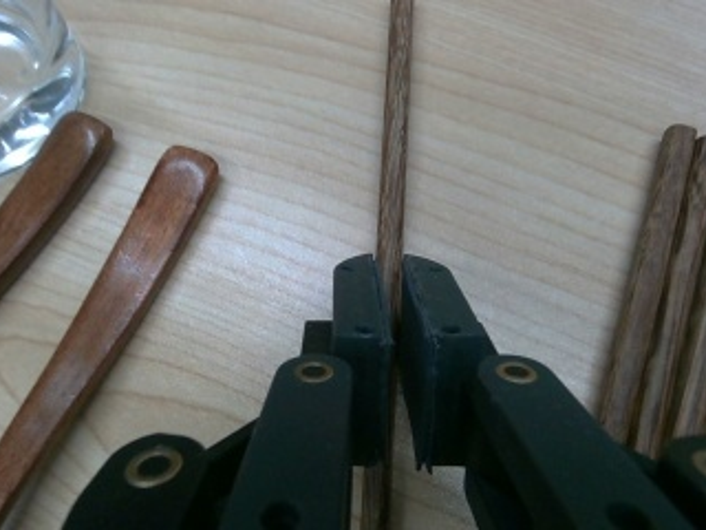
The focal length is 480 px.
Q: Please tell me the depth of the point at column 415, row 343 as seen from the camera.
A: About 0.081 m.
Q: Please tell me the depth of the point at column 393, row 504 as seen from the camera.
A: About 0.092 m.
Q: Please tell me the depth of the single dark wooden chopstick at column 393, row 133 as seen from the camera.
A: About 0.129 m.
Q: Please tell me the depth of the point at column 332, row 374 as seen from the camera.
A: About 0.069 m.
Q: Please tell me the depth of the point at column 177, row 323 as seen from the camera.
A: About 0.116 m.
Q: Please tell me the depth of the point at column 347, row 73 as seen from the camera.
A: About 0.141 m.
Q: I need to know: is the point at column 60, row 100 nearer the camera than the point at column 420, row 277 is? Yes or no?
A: No.
